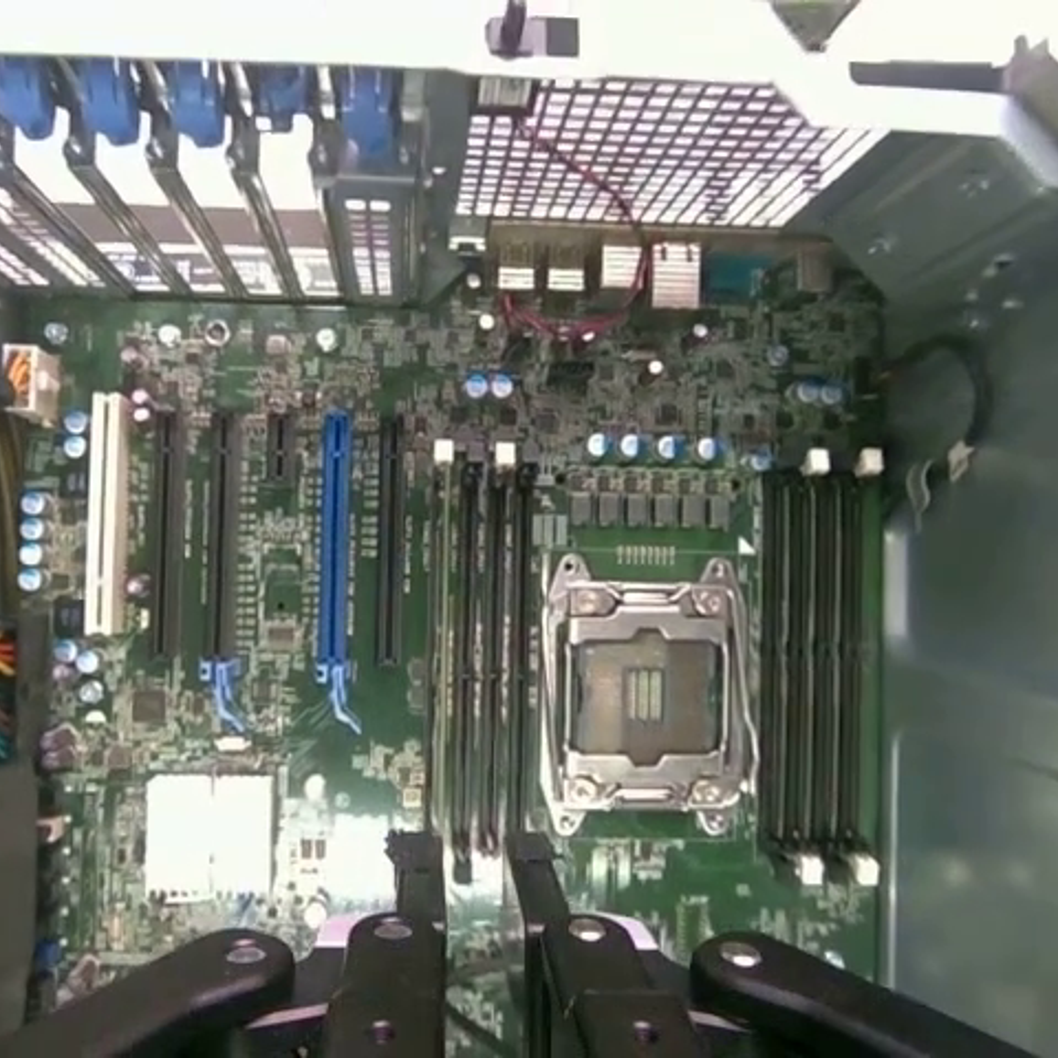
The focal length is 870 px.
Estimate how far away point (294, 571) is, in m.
0.321
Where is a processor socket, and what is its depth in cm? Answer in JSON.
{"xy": [649, 726], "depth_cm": 32.1}
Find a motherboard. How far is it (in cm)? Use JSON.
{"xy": [375, 574], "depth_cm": 32.2}
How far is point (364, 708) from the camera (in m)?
0.320
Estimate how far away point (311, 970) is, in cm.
10.2
